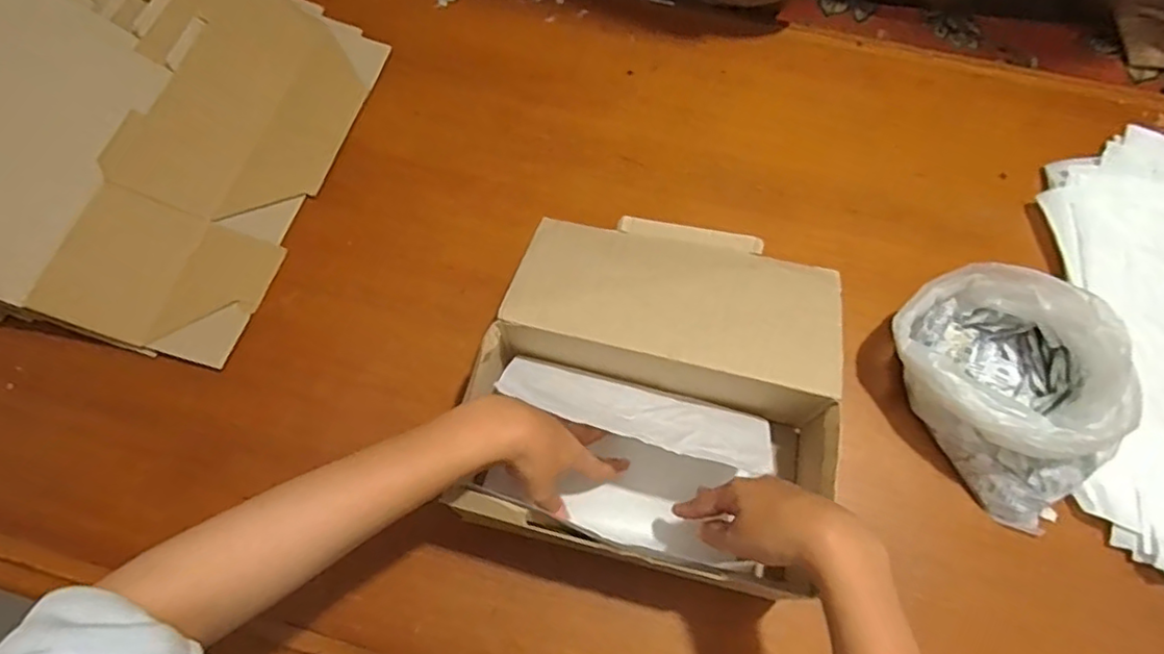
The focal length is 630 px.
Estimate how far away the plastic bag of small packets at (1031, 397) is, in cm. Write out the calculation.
Endpoints: (922, 286), (1102, 464)
Physical size ≈ 20.9 cm
Size in the image = √((1102 - 922)² + (464 - 286)²) = 253 px
Depth = focal length · physical size / size in the image = 630 · 20.9 / 253 = 52.0 cm
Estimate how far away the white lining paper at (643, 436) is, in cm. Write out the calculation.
Endpoints: (496, 391), (776, 464)
Physical size ≈ 23.0 cm
Size in the image = √((776 - 496)² + (464 - 391)²) = 289 px
Depth = focal length · physical size / size in the image = 630 · 23.0 / 289 = 50.1 cm
